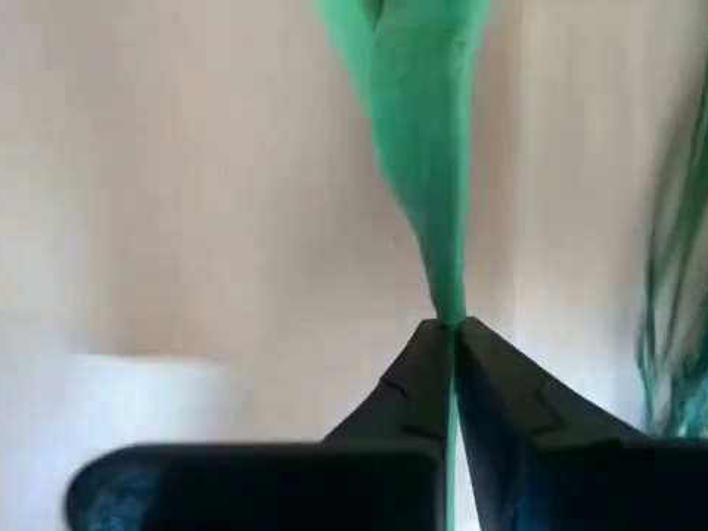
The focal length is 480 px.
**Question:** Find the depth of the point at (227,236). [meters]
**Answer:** 0.164

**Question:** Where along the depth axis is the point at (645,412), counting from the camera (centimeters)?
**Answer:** 15.5

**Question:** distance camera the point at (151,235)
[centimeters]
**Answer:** 16.7

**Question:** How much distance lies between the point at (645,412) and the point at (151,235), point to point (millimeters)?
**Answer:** 179

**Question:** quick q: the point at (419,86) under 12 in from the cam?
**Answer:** Yep

